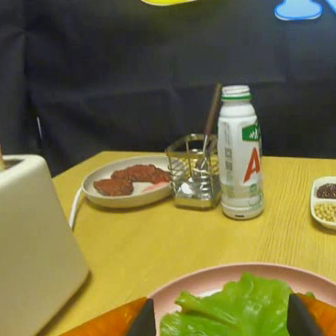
[request] I'd like the distance from the camera to the bottle at column 240, row 152.
[1] 51 inches [2] 15 inches [3] 22 inches [4] 34 inches
[reply] 2
[request] How far away from the viewer does the pink plate at column 213, row 279 sit?
[1] 5 inches [2] 11 inches [3] 3 inches [4] 7 inches
[reply] 2
[request] Give me the range from the camera to the metal holder at column 193, row 171.
[1] 18 inches [2] 37 inches
[reply] 1
[request] Based on this photo, what's the distance between the bottle at column 240, row 152 and the metal holder at column 193, row 171?
[1] 1 inch [2] 4 inches [3] 2 inches
[reply] 2
[request] Please report the distance between the lens and point column 260, row 19.
[1] 9 inches [2] 40 inches [3] 25 inches [4] 15 inches
[reply] 3
[request] Is it the case that point column 98, row 292 is closer to the camera than point column 272, row 69?
[1] Yes [2] No
[reply] 1
